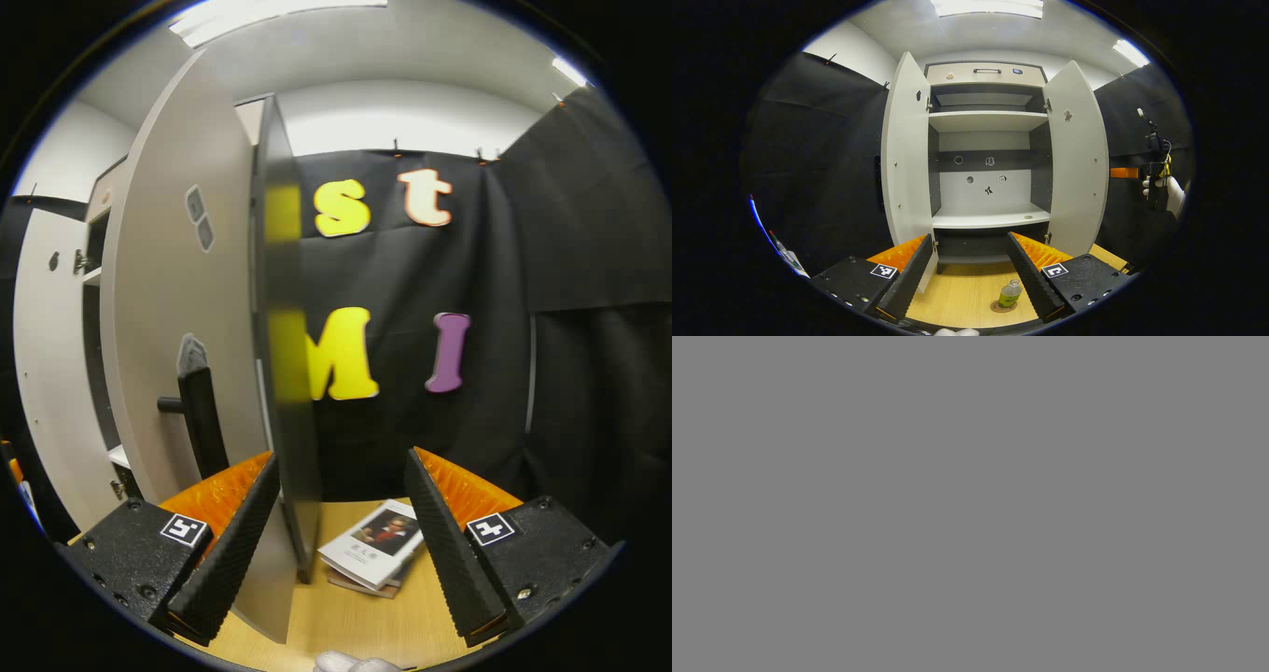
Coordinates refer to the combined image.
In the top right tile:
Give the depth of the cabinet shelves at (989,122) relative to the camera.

62.0cm.

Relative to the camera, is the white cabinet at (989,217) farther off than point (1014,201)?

No.

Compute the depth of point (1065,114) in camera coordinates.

39.4cm.

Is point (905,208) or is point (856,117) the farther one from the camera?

Point (856,117).

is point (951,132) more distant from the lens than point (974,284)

Yes.

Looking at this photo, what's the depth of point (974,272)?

57.9cm.

